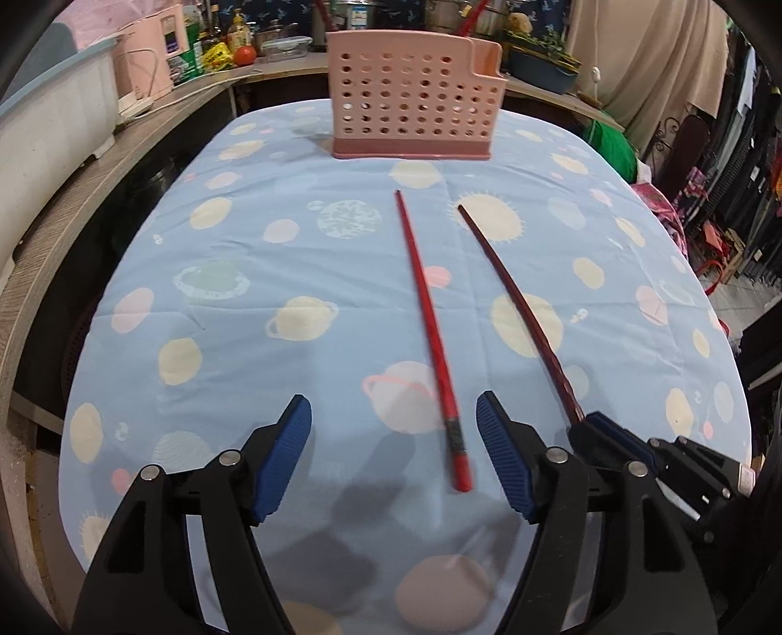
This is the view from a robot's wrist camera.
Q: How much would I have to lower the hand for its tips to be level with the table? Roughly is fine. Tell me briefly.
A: The tips are 3 centimeters up.
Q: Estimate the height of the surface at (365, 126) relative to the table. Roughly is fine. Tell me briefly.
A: Its height is 4 centimeters.
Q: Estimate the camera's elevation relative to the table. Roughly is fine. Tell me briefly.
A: The camera is at 16 centimeters.
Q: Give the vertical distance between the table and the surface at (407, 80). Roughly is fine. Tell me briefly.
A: It's 9 centimeters up.
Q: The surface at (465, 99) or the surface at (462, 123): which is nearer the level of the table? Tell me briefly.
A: It's the surface at (462, 123).
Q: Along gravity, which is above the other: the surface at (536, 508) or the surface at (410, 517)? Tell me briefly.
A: It's the surface at (536, 508).
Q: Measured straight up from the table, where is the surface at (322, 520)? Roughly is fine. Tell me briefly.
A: It's 0 centimeters up.
